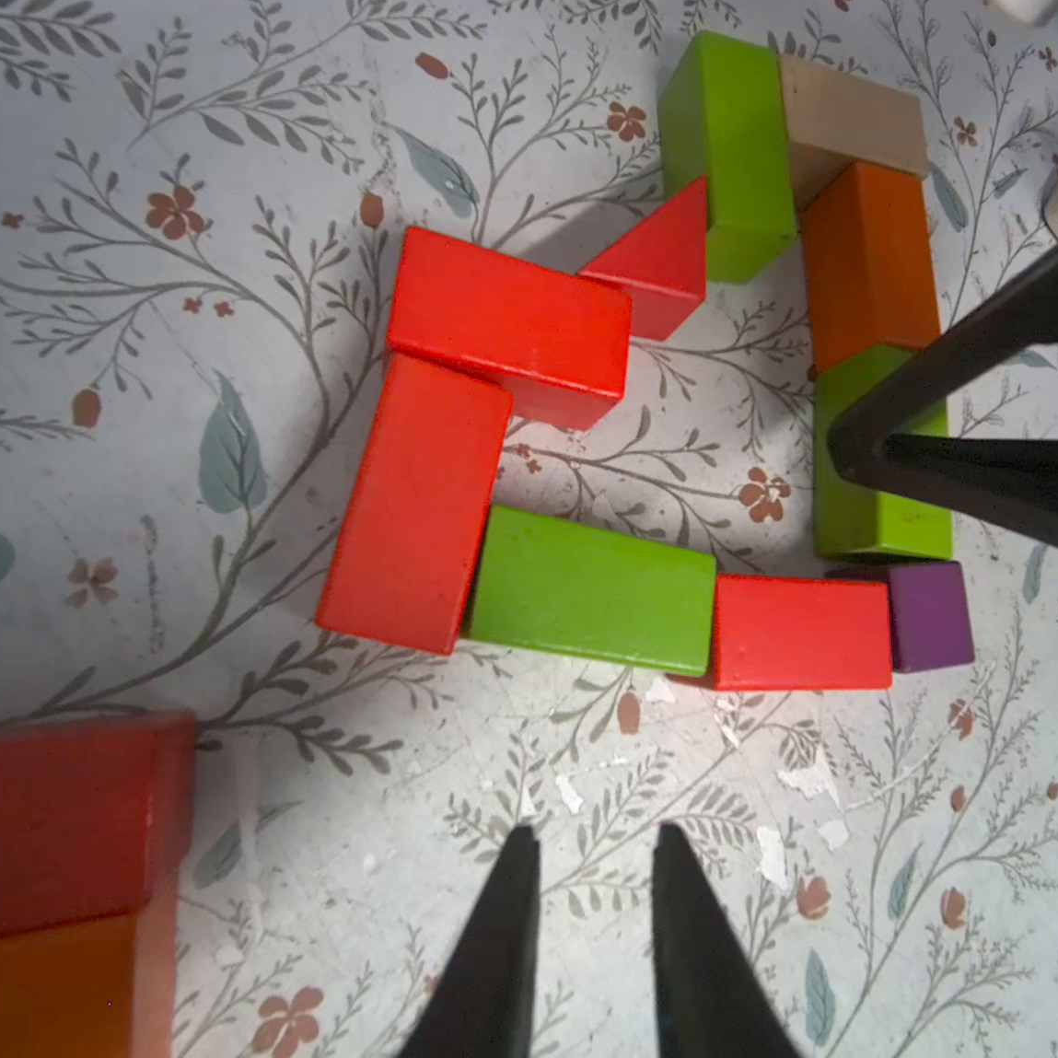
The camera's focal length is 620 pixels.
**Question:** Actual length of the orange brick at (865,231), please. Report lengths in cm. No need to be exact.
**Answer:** Approximately 6 centimetres.

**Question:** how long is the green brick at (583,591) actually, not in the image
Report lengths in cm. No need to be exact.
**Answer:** Approximately 6 centimetres.

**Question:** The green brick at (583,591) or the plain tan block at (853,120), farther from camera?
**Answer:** The plain tan block.

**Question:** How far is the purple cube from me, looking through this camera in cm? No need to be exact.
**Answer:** Approximately 19 centimetres.

